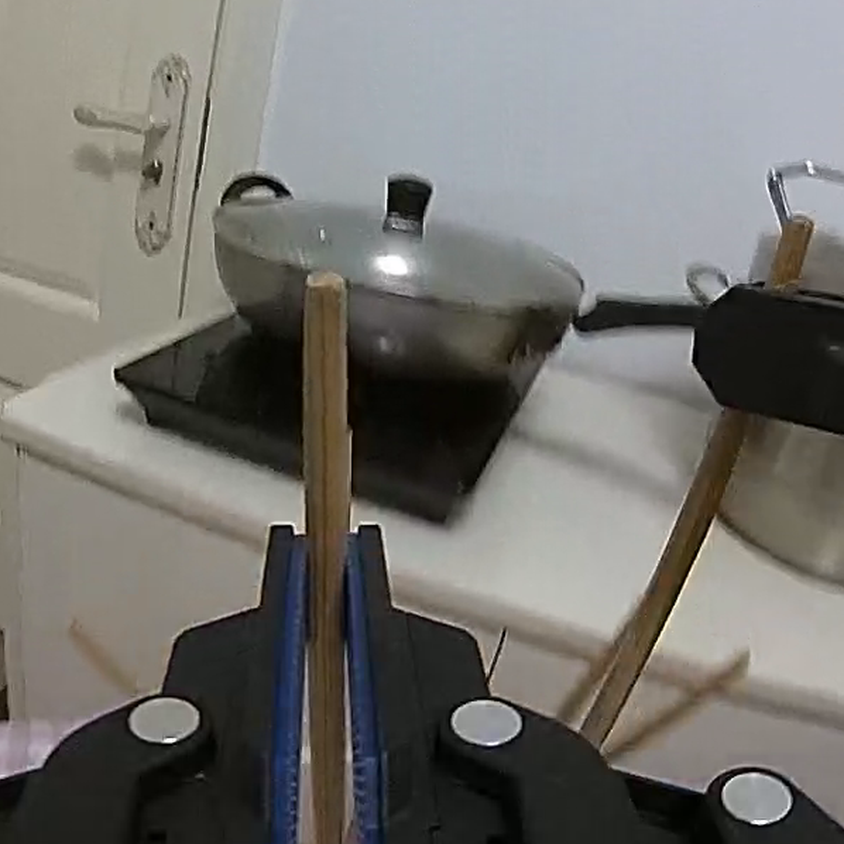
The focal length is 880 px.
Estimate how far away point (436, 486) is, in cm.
56.2
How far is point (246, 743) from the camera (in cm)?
7.8
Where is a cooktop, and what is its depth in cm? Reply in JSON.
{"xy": [220, 386], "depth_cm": 64.8}
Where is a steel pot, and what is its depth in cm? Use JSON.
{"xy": [456, 302], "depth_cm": 60.1}
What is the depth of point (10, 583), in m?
0.666
